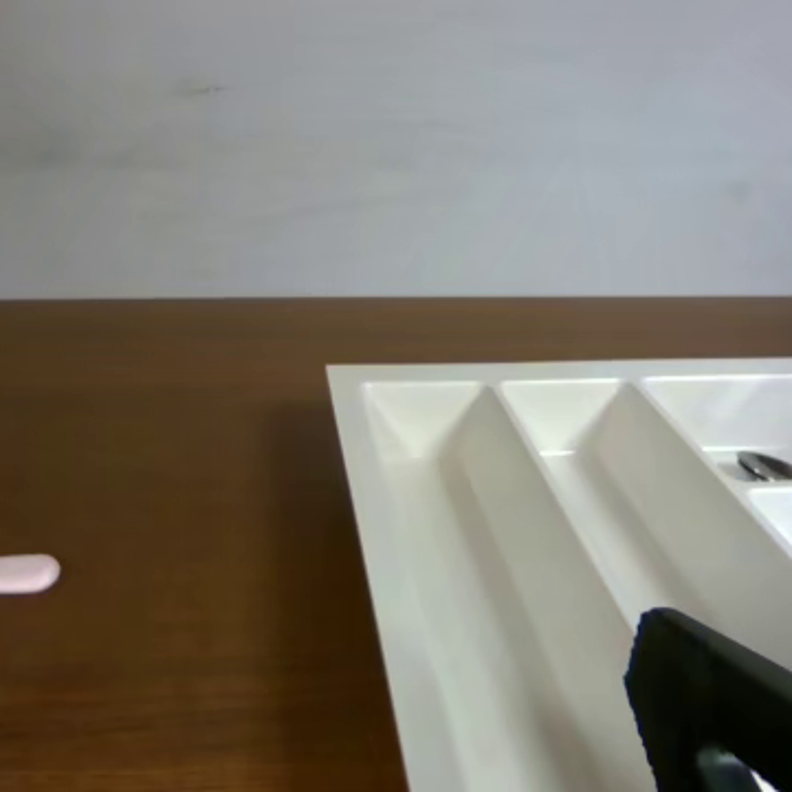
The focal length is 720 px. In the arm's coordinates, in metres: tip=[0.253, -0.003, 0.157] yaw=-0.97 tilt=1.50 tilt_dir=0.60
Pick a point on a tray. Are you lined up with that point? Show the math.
Tray: pixel (562, 509)
Spot straight below the gripper: below the picture
Offset right in the picture ≈ 0.120 m
Offset up in the picture ≈ 0.182 m
Picture right, in the arm's axes = (cos(yaw), sin(yaw)) = (cos(-0.97), sin(-0.97)) = (0.565, -0.825)
Picture up, in the arm's axes = (-sin(yaw), cos(yaw)) = (0.825, 0.565)
Move = offset right · picture right + offset up · picture up = 0.120 · (0.565, -0.825) + 0.182 · (0.825, 0.565) = (0.218, 0.004) m
Target = tip + move = (0.253, -0.003) + (0.218, 0.004) = (0.471, 0.001) m
Length of the move = √(0.218² + 0.004²) = 0.218 m
Lined up (within 0.02 m)? 0.218 ≥ 0.02, so no
